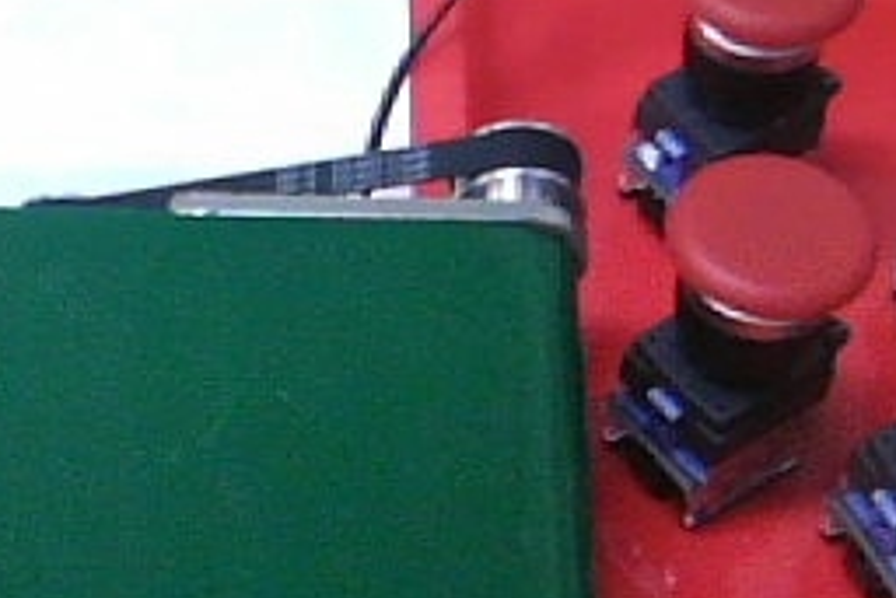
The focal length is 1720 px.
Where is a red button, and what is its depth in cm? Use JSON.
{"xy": [771, 243], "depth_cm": 31.3}
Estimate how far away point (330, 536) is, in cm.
28.6
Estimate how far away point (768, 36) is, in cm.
34.7
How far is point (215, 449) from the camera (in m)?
0.296
